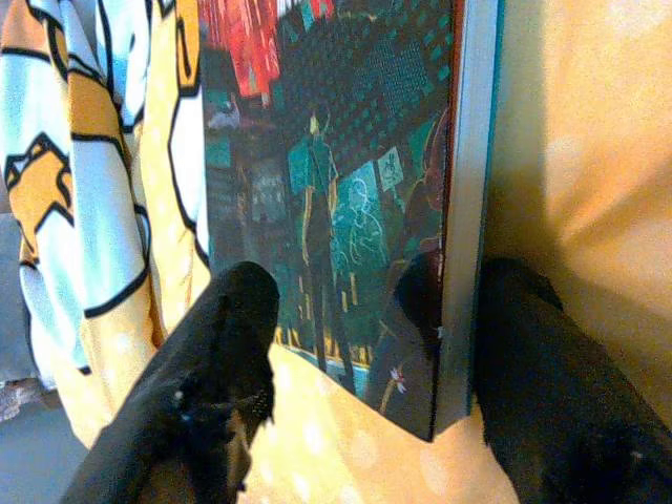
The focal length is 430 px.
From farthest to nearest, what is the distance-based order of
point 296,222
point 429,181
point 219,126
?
point 219,126 > point 296,222 > point 429,181

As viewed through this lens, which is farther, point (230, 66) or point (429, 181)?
point (230, 66)

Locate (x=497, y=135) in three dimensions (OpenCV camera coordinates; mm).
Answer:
(36, -25, 97)

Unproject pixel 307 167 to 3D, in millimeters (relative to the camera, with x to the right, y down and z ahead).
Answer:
(-9, -24, 130)

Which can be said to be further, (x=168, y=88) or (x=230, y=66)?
(x=168, y=88)

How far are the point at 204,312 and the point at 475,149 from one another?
59mm

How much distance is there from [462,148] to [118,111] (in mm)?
310

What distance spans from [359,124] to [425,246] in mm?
38

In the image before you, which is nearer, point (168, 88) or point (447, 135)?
point (447, 135)

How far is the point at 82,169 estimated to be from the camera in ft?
0.913

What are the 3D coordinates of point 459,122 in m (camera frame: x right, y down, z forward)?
(0.023, -0.023, 0.080)

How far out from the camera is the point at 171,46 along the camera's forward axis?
0.233 m

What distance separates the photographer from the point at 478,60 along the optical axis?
0.259 feet

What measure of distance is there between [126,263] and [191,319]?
0.749ft

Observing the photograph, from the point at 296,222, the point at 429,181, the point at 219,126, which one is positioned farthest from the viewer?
the point at 219,126

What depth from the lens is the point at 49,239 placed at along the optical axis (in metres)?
0.333

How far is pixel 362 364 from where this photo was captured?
116mm

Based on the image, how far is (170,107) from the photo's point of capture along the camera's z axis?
24.3cm

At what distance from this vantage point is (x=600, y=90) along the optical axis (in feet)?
0.260

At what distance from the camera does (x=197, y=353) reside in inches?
2.58

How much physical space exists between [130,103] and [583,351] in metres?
0.313

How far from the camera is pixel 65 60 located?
1.019 ft

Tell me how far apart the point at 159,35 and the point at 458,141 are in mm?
232
